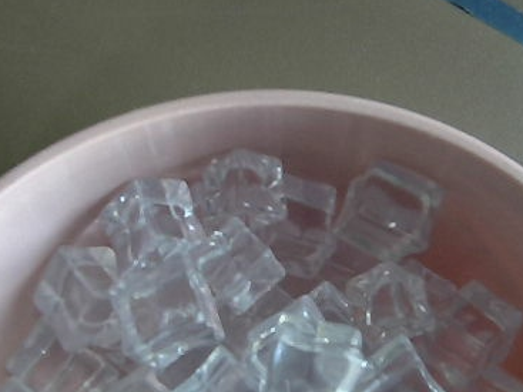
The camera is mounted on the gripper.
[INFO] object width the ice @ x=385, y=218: 0.025 meters
